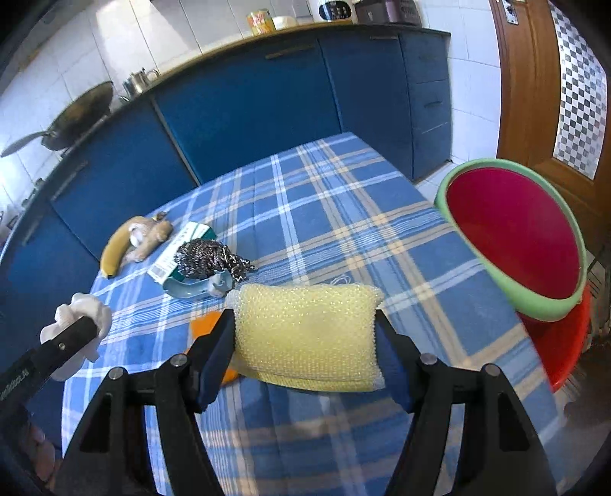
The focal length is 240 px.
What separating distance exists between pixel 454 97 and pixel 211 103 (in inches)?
45.77

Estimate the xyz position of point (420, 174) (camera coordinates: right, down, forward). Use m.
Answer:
(0.588, -0.393, 1.033)

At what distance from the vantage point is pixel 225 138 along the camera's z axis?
0.521m

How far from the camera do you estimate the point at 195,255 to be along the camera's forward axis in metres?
0.204

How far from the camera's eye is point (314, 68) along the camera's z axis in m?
0.512

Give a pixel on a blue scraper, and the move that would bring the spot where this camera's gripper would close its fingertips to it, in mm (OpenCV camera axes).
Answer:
(199, 288), offset (-105, -1, 86)

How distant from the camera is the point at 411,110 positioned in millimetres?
768

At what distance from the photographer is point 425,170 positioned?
1.039m

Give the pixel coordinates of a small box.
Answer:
(169, 255)

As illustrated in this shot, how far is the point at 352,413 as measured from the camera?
116mm

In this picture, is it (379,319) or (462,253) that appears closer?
(379,319)

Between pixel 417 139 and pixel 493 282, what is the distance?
38.87 inches

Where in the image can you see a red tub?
(565, 351)

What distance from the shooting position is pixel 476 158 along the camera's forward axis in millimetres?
961

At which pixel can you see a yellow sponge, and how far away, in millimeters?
[306,336], 102 millimeters

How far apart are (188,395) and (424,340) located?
139 mm

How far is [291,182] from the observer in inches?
12.05

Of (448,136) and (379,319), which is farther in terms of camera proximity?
(448,136)

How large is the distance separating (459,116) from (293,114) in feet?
3.186

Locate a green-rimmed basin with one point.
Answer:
(535, 303)

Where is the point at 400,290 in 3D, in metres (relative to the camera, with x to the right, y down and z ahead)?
(0.072, 0.029, 0.163)

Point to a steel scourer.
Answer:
(206,260)

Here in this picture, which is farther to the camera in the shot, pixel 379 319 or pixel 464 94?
pixel 464 94
